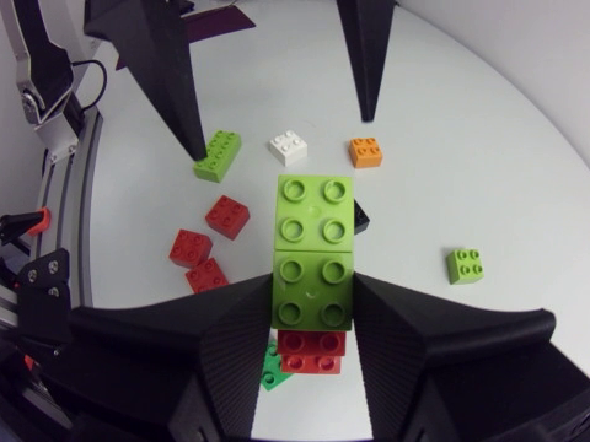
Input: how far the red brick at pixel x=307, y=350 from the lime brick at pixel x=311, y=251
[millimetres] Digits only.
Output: 47
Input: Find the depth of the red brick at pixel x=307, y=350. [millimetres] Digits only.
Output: 117
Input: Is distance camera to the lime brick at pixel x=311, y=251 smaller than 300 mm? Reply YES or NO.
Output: YES
